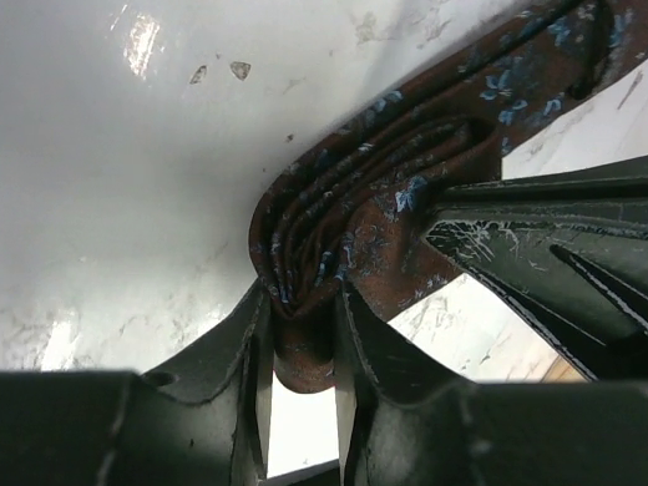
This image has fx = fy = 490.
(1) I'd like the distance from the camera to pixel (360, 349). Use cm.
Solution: 9
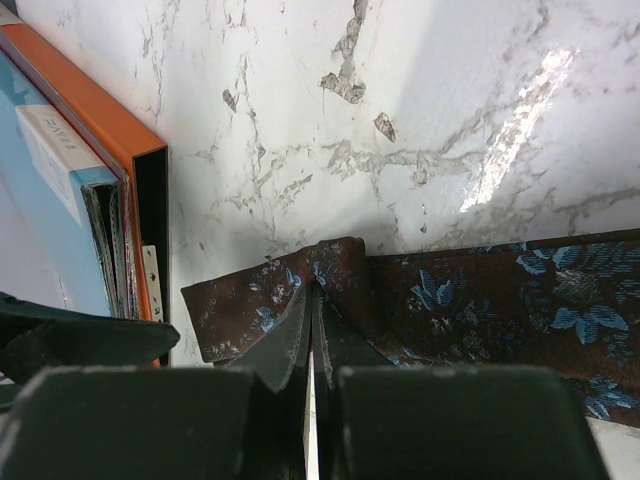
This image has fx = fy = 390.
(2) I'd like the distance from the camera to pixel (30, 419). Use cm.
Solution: 3
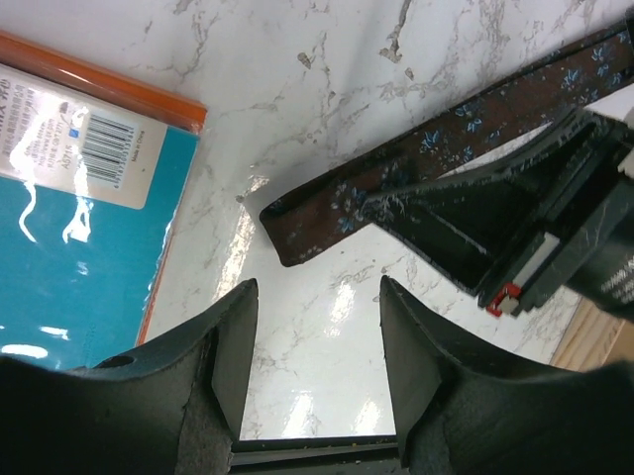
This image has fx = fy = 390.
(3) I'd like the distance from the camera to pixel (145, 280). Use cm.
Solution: 19
